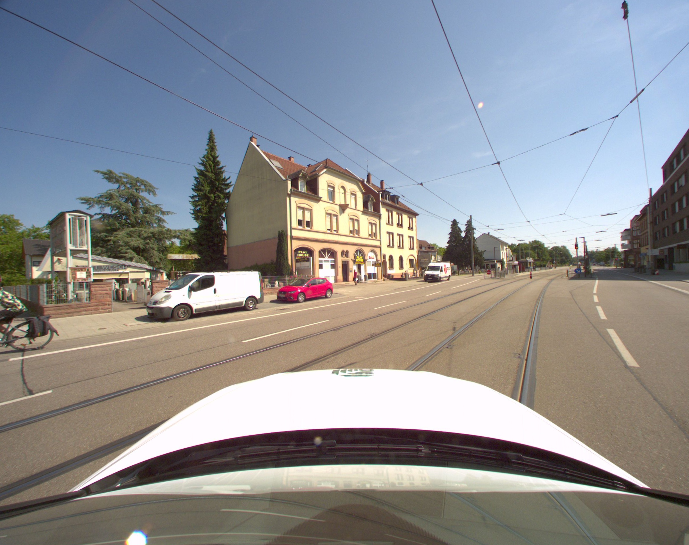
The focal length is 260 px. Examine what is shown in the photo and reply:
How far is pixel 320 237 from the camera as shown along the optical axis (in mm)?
27492

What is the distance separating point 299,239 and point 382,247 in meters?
15.1

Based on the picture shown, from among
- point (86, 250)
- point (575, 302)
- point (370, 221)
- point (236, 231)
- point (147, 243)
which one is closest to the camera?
point (575, 302)

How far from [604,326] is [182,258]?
86.7 m

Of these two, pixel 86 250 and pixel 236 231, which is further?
pixel 236 231

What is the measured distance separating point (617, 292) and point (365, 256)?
23.5 m

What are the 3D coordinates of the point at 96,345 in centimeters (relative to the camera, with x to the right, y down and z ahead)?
(-681, 197, 694)

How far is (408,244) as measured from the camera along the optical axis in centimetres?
4349

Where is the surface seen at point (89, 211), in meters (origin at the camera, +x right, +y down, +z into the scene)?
(-51.98, -11.80, 51.53)

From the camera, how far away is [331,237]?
2872cm

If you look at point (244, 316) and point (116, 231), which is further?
point (116, 231)

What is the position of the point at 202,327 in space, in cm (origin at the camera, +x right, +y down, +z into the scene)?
(-508, 194, 894)

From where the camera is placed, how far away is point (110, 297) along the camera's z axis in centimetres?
1205

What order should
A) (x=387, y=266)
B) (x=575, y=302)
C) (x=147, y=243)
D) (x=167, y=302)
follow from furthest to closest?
(x=147, y=243)
(x=387, y=266)
(x=575, y=302)
(x=167, y=302)

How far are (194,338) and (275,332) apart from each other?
2.23m

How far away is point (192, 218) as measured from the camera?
30652 millimetres

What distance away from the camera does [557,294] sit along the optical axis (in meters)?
14.0

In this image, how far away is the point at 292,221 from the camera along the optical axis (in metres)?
24.7

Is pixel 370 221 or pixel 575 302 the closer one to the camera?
pixel 575 302

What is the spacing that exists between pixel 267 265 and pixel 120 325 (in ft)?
51.8

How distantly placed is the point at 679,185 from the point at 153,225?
93.0m

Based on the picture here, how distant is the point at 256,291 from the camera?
13153 millimetres

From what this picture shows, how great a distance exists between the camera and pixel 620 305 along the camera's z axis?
951 centimetres
